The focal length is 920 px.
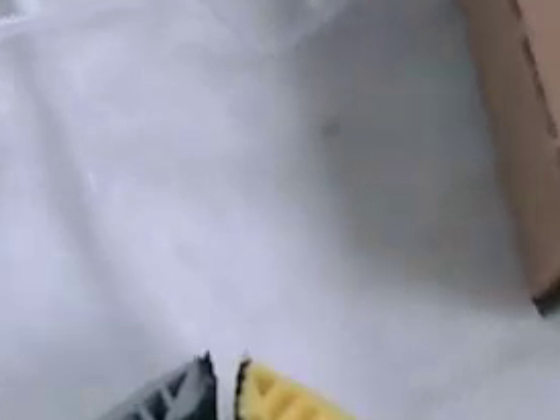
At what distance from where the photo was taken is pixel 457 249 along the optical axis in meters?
0.17

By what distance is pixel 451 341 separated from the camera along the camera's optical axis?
0.537ft

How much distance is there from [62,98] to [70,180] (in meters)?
0.02

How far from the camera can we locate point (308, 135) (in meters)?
0.17

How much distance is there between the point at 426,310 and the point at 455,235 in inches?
0.59

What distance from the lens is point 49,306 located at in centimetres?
16.8

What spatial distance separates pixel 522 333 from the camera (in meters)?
0.16

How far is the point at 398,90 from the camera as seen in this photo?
0.574 ft

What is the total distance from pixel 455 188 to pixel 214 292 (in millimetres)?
48

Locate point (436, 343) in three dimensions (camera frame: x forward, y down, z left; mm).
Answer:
(164, 24, -28)

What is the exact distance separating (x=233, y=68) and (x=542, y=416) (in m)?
0.09

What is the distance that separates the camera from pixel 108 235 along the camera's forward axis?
170mm

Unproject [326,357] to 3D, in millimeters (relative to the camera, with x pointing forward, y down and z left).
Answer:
(163, 26, -8)

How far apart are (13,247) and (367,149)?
6.8cm

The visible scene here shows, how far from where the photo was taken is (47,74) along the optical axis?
17.7cm

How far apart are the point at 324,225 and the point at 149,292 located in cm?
3.4

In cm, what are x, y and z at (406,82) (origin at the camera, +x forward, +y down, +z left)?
(17.5, -2.4, -2.4)

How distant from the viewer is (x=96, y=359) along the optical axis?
16.5cm
